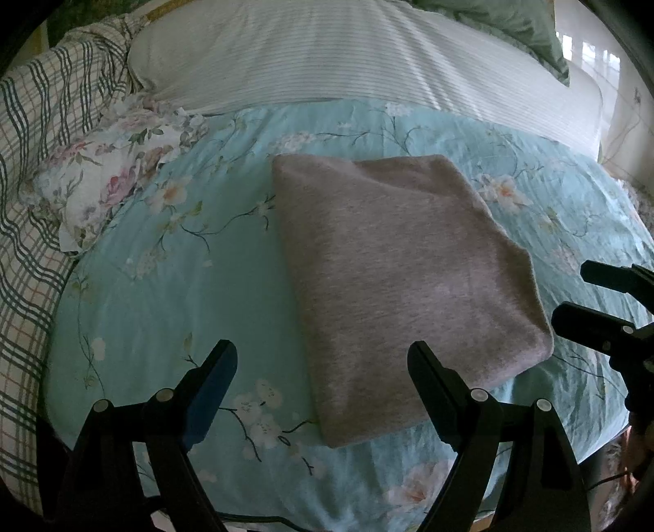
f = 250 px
[request] how far away is the turquoise floral bedspread at (x=171, y=295) from the grey knit garment at (x=392, y=278)
Give it in inches.
[reply] 9.8 in
[request] Depth to the turquoise floral bedspread at (x=171, y=295), please. Give it in inches.
[reply] 10.5 in
[request] Distance of the spot at pixel (x=245, y=310) from camera < 16 in?
[reply] yes
[request] how far away is the grey knit garment at (x=392, y=278) from the camera in this shot
Give it in inches.
[reply] 8.2 in
[request] Is the spot at pixel (x=469, y=356) nearer the camera than the spot at pixel (x=329, y=109) is?
[reply] yes
[request] Depth to the spot at pixel (x=398, y=143), please. Give it in inches.
[reply] 16.0 in
